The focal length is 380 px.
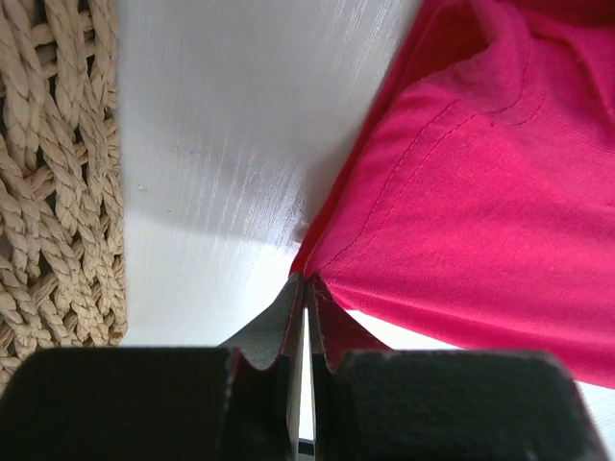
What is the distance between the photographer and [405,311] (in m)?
0.162

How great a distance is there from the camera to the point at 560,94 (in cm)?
10.1

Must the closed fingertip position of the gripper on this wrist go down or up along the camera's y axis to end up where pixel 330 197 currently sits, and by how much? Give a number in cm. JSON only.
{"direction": "up", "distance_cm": 3.2}

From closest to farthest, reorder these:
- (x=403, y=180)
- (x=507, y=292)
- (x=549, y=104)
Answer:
(x=549, y=104) → (x=403, y=180) → (x=507, y=292)

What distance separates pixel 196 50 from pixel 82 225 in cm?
6.6

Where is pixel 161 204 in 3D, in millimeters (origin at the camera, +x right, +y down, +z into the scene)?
(-60, -13, 153)

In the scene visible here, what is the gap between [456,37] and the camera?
9.8 centimetres

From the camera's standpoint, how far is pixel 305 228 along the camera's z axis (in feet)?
0.513

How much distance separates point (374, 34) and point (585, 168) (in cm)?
7.7

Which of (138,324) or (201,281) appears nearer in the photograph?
(201,281)

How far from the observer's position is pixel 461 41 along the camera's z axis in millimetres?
98

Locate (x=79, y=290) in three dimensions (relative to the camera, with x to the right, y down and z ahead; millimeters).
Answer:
(-85, 20, 137)

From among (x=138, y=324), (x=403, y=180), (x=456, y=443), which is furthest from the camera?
(x=138, y=324)

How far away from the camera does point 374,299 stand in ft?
0.518

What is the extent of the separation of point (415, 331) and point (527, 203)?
7.6 centimetres

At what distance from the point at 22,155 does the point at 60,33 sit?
0.095 feet

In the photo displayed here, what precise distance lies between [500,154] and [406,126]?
31 mm

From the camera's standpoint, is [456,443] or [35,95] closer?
[456,443]

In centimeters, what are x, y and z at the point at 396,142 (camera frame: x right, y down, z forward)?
(2.8, -3.0, 12.1)

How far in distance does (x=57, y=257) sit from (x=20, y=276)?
1.3cm

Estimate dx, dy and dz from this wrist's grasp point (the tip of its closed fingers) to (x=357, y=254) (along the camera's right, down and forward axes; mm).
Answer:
(20, -10, -4)

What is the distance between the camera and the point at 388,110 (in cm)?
11.5

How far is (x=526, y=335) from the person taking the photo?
172 millimetres

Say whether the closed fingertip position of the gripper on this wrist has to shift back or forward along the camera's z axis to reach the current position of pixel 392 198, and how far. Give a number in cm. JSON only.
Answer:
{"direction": "back", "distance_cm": 1.8}

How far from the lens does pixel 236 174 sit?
0.460 ft

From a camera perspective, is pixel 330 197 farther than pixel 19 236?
Yes

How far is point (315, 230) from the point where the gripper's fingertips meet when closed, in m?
0.020
